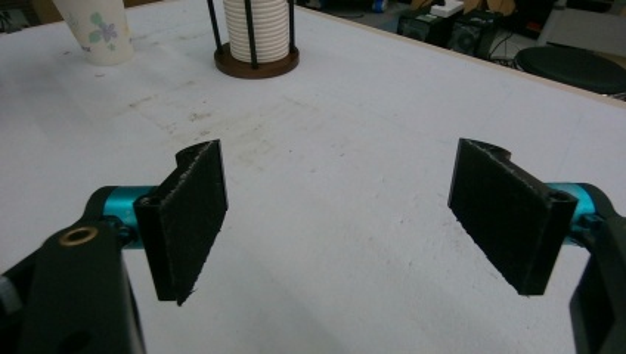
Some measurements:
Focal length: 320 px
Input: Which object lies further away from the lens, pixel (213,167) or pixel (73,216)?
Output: pixel (73,216)
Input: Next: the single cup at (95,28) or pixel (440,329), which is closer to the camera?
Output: pixel (440,329)
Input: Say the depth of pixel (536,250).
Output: 7.3 centimetres
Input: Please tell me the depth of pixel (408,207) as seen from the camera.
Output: 23.3 centimetres
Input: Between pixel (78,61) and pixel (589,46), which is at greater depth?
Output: pixel (589,46)
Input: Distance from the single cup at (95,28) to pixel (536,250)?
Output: 45.8 centimetres
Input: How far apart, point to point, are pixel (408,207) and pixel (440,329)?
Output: 8.7 centimetres
